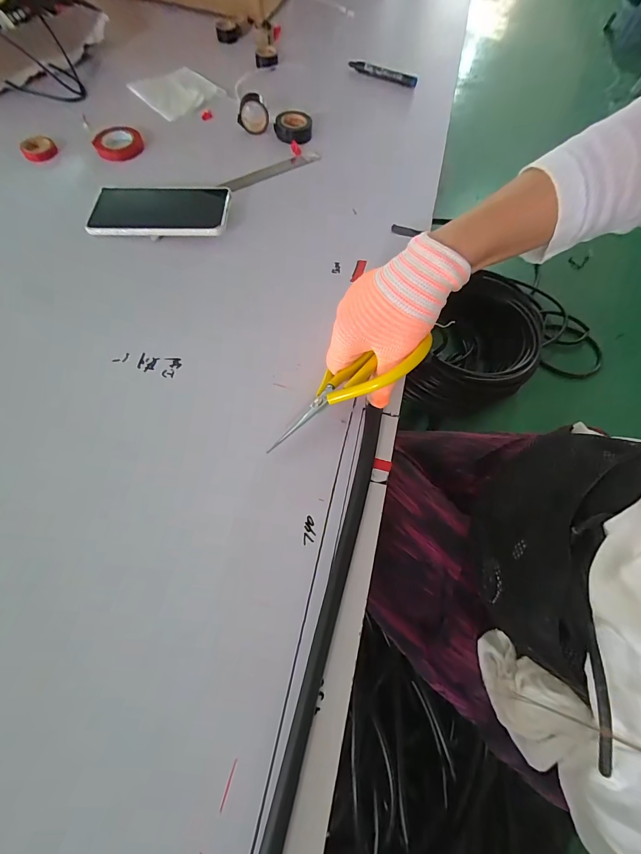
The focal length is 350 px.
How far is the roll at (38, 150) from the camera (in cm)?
47.0
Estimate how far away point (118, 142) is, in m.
0.47
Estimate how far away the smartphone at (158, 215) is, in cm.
41.8
